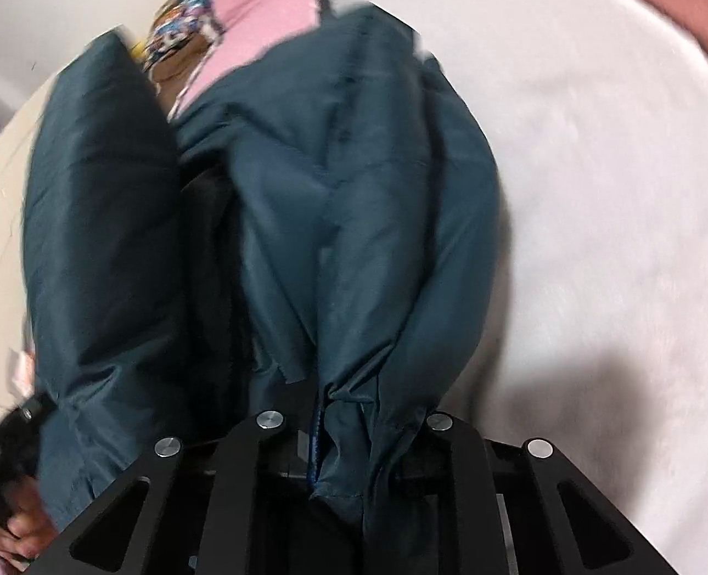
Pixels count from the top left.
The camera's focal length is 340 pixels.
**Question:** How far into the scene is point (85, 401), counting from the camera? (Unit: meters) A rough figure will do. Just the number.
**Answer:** 0.08

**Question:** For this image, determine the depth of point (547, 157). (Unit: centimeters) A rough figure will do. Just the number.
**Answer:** 15

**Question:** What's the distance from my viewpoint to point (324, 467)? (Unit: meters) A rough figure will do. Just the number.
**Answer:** 0.07

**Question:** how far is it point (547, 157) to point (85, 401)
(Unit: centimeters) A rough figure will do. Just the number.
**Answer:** 23

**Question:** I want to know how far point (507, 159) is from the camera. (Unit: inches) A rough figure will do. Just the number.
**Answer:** 6

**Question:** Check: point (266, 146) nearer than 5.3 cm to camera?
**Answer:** Nope.

